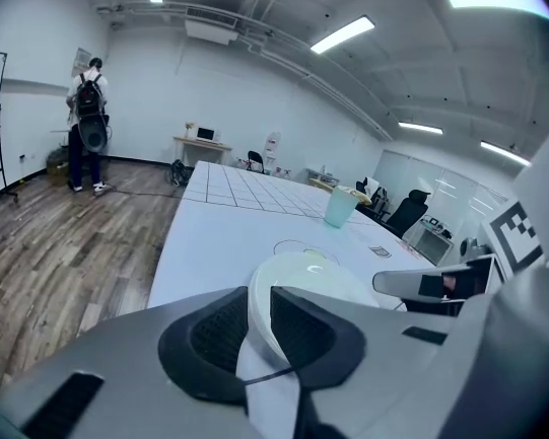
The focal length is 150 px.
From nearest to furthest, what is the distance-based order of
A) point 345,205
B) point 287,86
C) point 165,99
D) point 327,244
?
1. point 327,244
2. point 345,205
3. point 165,99
4. point 287,86

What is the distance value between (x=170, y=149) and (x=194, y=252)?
3.546 metres

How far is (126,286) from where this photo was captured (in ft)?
2.087

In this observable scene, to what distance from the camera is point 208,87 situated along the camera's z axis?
2.330m

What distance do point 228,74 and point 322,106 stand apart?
241.4 cm

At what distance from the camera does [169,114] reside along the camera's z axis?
228.2 cm

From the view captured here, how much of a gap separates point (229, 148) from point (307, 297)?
2.752m

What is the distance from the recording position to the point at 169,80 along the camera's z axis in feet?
6.406

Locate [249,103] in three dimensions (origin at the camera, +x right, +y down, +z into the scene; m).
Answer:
(-0.503, -2.515, 2.787)

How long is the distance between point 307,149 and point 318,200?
3.615 m

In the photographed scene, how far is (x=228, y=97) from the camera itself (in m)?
2.580

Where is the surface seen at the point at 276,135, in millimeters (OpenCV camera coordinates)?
(76, -1966, 3292)

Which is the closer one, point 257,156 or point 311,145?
point 257,156

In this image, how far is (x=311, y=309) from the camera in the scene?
74 mm

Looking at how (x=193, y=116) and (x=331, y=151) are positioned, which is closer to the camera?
(x=193, y=116)

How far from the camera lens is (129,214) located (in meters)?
1.147

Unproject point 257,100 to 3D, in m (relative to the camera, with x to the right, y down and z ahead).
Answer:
(-0.328, -2.607, 2.810)

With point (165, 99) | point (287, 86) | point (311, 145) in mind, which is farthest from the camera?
point (311, 145)

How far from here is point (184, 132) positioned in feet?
8.438

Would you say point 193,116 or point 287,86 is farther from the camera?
point 287,86

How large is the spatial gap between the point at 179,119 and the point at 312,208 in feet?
11.280

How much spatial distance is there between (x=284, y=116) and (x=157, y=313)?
3.992m

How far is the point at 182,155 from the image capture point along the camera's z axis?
9.035ft
